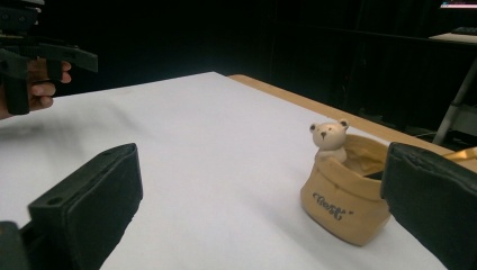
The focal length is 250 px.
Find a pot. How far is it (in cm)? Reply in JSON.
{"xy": [340, 197], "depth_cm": 21.0}
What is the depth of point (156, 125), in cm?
42.6
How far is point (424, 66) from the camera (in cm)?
164.7
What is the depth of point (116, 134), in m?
0.40
